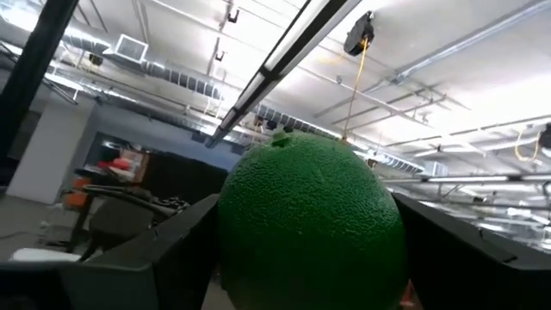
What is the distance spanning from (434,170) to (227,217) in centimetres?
550.1

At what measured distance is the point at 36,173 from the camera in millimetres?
4331

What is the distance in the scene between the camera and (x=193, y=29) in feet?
10.531

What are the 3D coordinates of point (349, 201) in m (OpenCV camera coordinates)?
(0.021, 0.013, 0.081)

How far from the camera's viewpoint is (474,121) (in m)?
3.494

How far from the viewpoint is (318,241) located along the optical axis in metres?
0.077

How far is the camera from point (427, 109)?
3565 mm

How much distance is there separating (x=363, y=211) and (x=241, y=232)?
3.6 centimetres

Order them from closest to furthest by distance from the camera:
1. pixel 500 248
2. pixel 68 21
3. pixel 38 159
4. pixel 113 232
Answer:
pixel 500 248 → pixel 113 232 → pixel 68 21 → pixel 38 159

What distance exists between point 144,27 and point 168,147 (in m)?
2.188

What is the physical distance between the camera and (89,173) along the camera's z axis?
2301mm

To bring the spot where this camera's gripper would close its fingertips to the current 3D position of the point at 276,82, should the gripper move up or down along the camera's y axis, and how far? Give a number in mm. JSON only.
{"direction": "up", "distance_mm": 629}

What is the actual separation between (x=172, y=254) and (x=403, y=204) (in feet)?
0.239

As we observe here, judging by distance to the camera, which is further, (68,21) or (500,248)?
(68,21)

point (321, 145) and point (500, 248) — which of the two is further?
point (321, 145)

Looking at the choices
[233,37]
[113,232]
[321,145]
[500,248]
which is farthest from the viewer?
[233,37]

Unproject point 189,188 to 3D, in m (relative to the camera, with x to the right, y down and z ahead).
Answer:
(-1.417, 0.510, 4.538)

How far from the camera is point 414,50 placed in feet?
8.720

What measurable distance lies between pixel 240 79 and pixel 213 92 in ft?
1.419

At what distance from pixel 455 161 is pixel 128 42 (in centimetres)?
527.6

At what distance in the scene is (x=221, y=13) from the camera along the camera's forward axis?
112.07 inches

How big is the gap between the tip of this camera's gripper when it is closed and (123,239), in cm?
27.1

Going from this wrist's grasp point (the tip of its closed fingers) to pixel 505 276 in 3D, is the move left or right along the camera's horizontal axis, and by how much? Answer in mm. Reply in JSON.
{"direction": "right", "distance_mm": 36}

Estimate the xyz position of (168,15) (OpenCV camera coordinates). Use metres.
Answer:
(-1.207, -1.578, 3.075)

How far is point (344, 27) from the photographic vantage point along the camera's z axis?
8.570ft

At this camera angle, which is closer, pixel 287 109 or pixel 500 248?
pixel 500 248

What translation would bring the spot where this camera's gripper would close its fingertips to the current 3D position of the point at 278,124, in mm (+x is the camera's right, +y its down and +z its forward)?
(21, -578, 4705)
